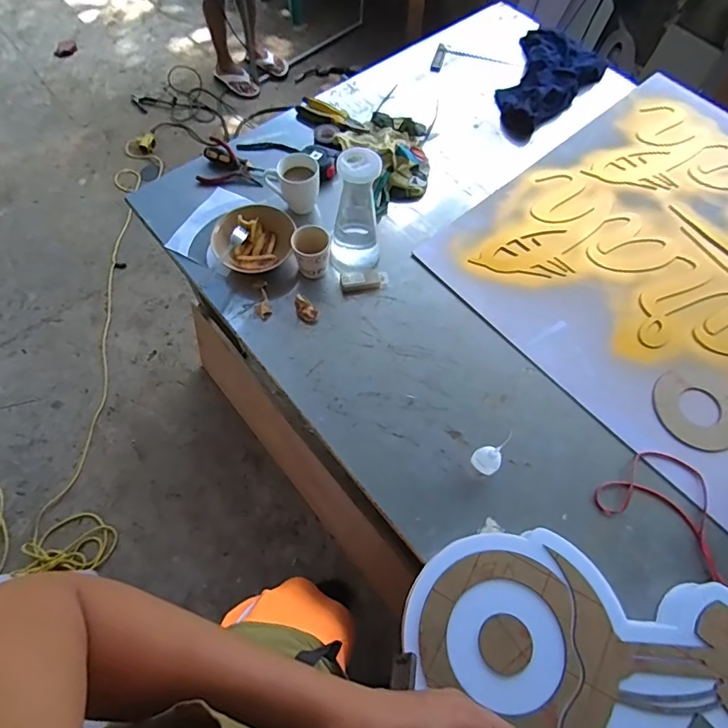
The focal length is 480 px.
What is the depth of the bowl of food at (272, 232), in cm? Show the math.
Edge pixels: (210, 239), (291, 239)
Physical size ≈ 16.5 cm
Size in pixels = 291 − 210 = 81 px
Distance = focal length × physical size ÷ size in pixels = 480 × 16.5 ÷ 81 = 97.8 cm
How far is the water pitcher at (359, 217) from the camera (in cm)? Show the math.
Edge pixels: (359, 147), (355, 271)
Physical size ≈ 23.5 cm
Size in pixels = √((359 − 355)² + (271 − 147)²) = 124 px
Distance = focal length × physical size ÷ size in pixels = 480 × 23.5 ÷ 124 = 91.0 cm
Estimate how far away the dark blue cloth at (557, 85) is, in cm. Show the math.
Edge pixels: (504, 131), (596, 53)
Physical size ≈ 30.8 cm
Size in pixels = √((596 − 504)² + (131 − 53)²) = 121 px
Distance = focal length × physical size ÷ size in pixels = 480 × 30.8 ÷ 121 = 122.2 cm
